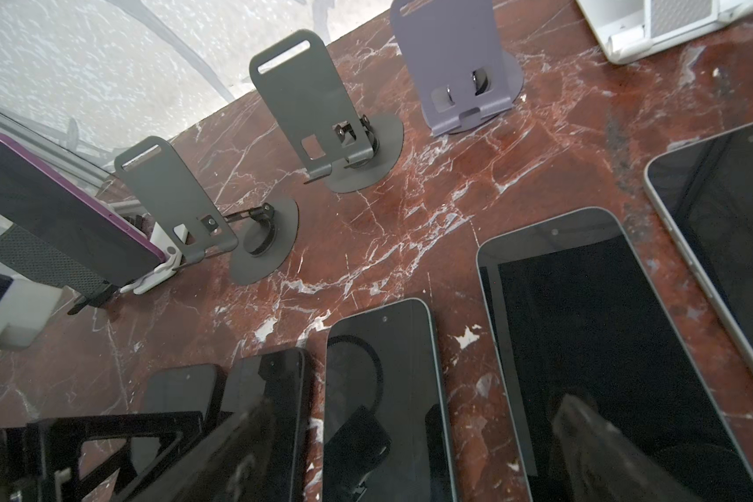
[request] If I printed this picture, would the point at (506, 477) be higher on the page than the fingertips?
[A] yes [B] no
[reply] [B] no
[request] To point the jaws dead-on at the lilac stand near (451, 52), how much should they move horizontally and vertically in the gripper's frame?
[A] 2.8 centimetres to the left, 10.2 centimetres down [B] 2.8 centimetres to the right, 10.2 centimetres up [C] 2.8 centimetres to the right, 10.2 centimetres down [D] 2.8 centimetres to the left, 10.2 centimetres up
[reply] [B] 2.8 centimetres to the right, 10.2 centimetres up
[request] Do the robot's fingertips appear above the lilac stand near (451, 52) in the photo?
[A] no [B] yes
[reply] [A] no
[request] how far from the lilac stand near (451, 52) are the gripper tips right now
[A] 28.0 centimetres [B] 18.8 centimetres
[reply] [B] 18.8 centimetres
